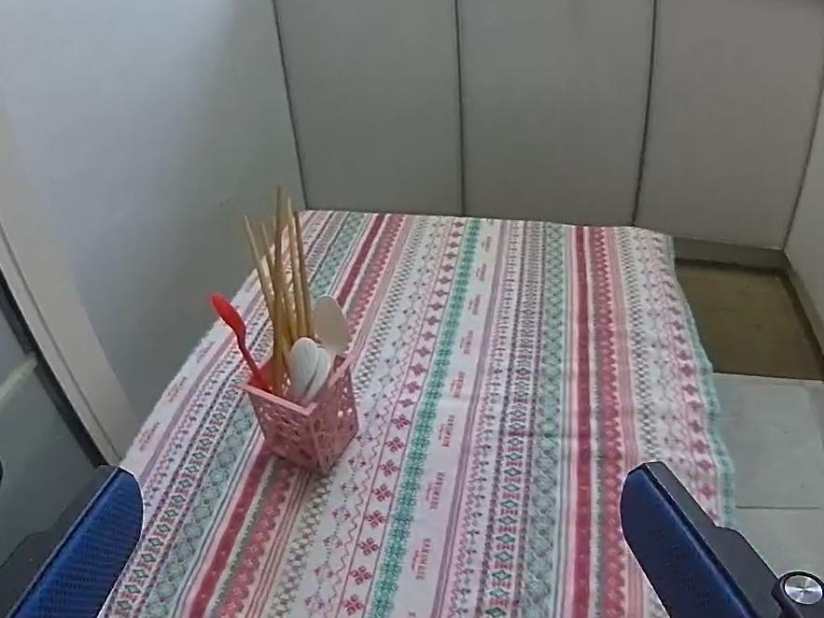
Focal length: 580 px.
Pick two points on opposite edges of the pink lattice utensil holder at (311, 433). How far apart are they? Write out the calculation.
Actual size ≈ 9.3 cm
Edge pixels: (262, 433), (355, 408)
Apparent size = √((355 - 262)² + (433 - 408)²) = 96 px
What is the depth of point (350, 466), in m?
0.54
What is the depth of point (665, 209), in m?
1.20
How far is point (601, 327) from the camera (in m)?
0.67
